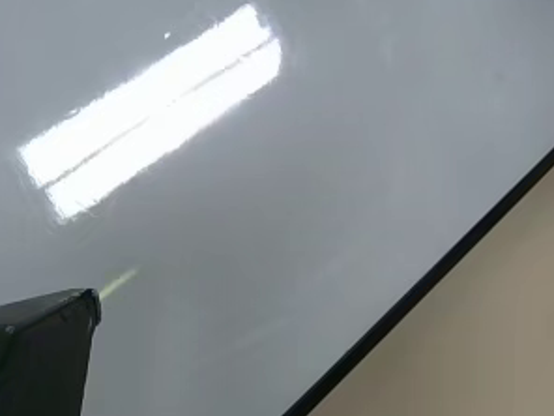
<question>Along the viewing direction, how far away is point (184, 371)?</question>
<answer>~14.0 cm</answer>
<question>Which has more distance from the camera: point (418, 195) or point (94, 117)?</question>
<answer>point (418, 195)</answer>
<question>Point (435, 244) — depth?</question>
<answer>~17.1 cm</answer>
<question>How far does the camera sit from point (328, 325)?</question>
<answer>~15.5 cm</answer>
